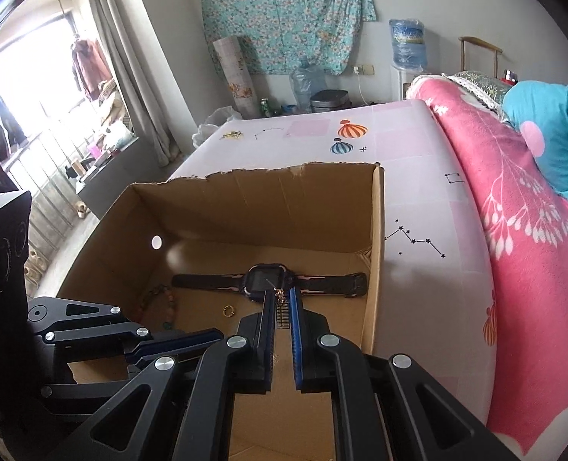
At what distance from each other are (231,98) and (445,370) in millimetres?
2121

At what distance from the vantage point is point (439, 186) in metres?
0.26

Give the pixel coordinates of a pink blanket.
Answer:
(511, 216)

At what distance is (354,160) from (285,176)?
21.5 centimetres

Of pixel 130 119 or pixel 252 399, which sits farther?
pixel 130 119

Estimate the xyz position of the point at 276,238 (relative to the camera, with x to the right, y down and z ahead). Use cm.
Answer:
(-0.8, 0.9, 26.0)

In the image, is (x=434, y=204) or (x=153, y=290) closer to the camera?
(x=434, y=204)

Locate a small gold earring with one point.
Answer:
(280, 296)

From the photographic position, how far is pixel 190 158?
52.5cm

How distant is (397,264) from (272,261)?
0.14 m

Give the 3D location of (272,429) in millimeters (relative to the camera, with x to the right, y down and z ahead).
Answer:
(-9, 167, 145)

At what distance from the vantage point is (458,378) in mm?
125

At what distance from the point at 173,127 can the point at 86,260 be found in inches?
68.45

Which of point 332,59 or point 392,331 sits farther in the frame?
point 332,59

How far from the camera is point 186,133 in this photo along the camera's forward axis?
5.256 ft

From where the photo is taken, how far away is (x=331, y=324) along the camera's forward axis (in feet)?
0.66

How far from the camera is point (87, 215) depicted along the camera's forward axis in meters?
1.67

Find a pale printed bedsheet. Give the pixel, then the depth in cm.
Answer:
[416,140], 33.4 cm

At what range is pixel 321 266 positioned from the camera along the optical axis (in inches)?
9.57

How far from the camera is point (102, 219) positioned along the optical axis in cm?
22.2

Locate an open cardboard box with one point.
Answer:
[376, 232]
